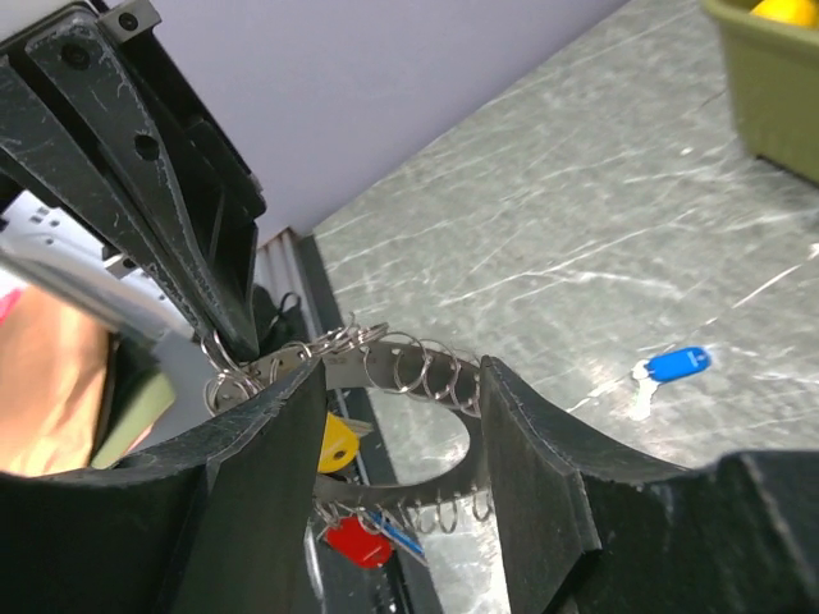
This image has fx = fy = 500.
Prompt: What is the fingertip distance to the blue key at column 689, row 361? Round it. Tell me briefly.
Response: My estimate: 13 in.

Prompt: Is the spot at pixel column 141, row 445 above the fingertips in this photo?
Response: No.

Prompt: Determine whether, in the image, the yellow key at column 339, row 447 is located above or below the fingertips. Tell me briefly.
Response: In the image, the yellow key at column 339, row 447 is below the fingertips.

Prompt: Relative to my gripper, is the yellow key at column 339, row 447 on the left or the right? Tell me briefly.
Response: Going by the photo, left.

